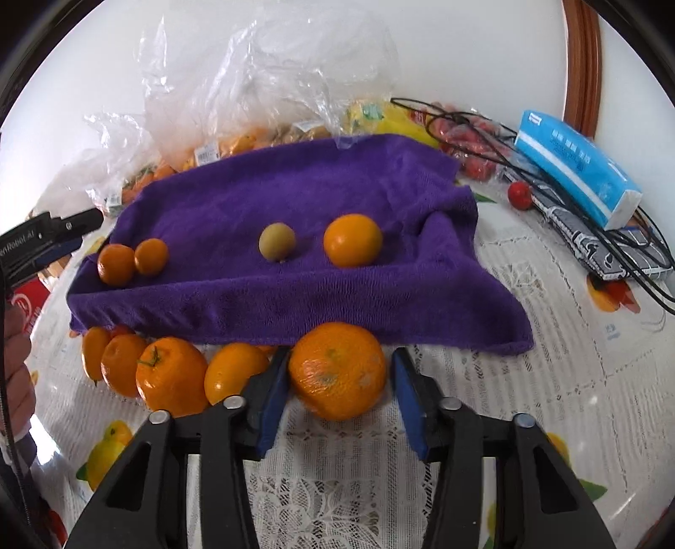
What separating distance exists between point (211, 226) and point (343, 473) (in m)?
0.229

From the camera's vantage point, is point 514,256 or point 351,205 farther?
point 351,205

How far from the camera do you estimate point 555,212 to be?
0.166m

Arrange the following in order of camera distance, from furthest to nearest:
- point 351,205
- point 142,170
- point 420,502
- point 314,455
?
point 142,170 > point 351,205 > point 314,455 > point 420,502

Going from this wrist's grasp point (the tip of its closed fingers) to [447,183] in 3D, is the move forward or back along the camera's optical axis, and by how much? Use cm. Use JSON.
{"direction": "forward", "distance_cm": 2.9}

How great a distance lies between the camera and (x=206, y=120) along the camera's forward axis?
10.40 inches

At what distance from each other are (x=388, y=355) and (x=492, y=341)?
57 millimetres

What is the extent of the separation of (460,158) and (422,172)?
0.101 metres

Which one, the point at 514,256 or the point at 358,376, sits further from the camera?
the point at 514,256

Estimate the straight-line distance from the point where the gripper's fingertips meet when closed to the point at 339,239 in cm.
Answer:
6.6

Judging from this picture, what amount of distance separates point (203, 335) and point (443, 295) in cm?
13.5

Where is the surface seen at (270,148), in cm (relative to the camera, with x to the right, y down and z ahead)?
(-8.1, -15.6, 25.5)

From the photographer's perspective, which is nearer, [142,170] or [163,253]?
[163,253]

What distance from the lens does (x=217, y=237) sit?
20.9 cm

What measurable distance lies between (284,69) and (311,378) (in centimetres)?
29.4

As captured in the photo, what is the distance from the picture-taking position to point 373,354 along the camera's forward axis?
0.331 ft

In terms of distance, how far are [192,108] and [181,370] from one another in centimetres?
32.6

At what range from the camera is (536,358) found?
11.2cm

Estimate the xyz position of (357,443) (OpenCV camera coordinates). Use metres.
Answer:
(0.007, 0.070, 0.102)

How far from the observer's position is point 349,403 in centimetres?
9.2

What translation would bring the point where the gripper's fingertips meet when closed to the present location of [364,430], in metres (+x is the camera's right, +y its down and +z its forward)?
(0.009, 0.029, -0.024)

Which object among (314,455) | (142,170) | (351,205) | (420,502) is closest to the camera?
(420,502)

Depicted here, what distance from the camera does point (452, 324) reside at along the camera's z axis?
11.9 centimetres

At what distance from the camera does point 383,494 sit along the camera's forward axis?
8.4 cm

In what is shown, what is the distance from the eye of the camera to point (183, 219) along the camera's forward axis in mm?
244

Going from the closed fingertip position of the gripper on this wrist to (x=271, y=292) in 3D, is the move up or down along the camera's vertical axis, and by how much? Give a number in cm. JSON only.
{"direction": "up", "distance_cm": 3.4}

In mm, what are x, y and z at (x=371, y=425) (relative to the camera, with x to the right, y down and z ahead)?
(13, 63, 107)
